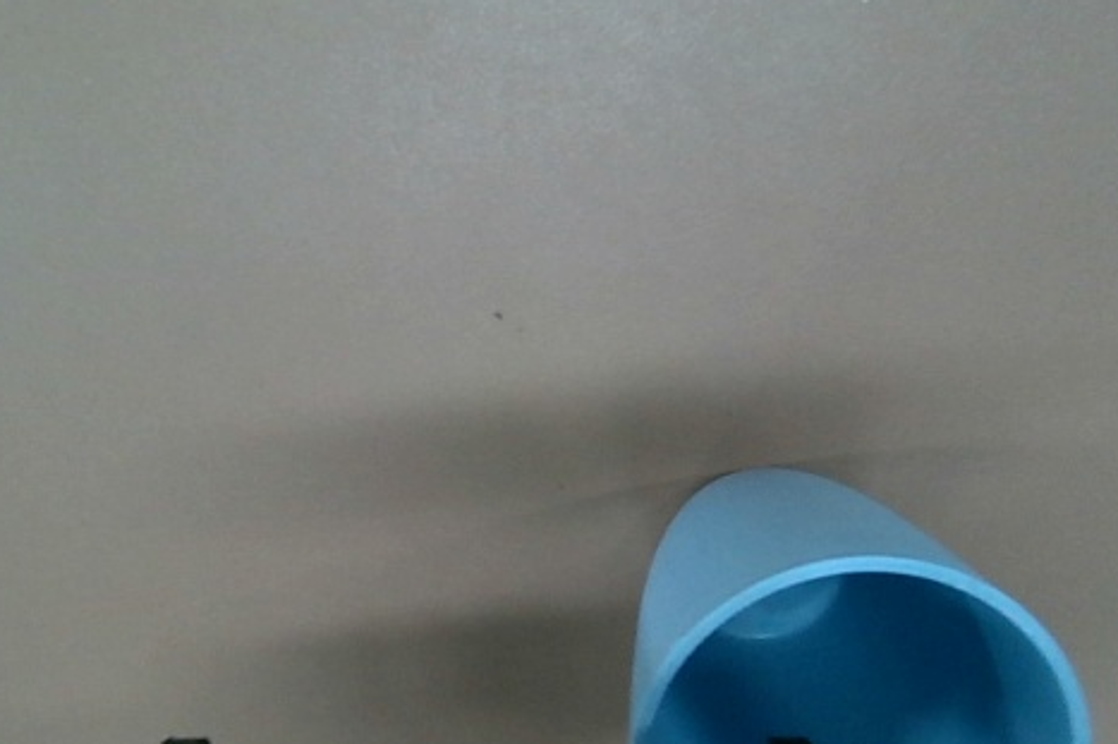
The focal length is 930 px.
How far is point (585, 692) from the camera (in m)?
0.264
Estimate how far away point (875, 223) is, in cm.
23.1
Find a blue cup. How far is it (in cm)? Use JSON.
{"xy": [805, 613], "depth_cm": 24.8}
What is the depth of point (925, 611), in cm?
21.6
